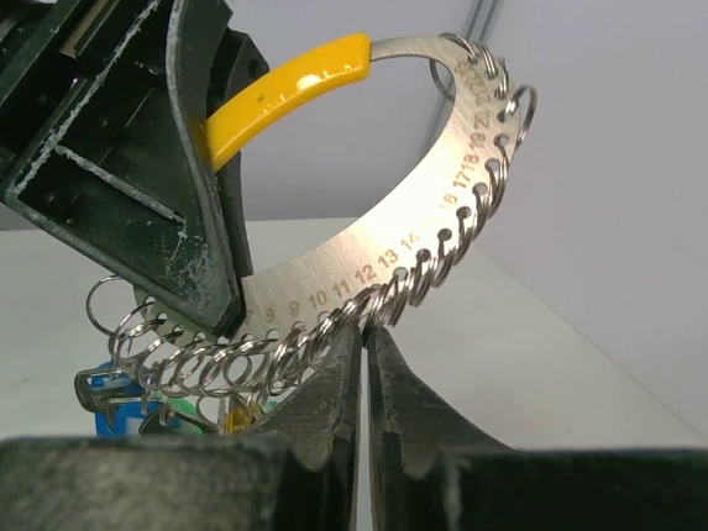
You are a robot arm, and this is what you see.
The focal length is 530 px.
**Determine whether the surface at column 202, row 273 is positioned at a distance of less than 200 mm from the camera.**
Yes

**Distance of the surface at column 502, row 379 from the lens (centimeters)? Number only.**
59.7

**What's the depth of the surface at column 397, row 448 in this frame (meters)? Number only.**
0.069

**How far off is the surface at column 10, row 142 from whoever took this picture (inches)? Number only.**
6.8

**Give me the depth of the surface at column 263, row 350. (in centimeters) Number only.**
15.3

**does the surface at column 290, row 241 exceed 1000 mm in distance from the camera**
No

